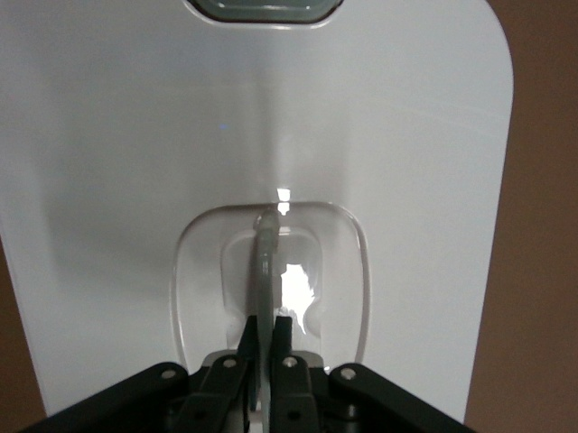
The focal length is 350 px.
Looking at this photo, is the spot at [32, 110] or the spot at [441, 277] farther from where the picture was taken? Answer: the spot at [441, 277]
At what distance from the camera does the spot at [464, 280] appear? No need to be exact. Answer: 23 centimeters
Estimate depth: the spot at [475, 48]. No need to be exact. Answer: 19 centimeters
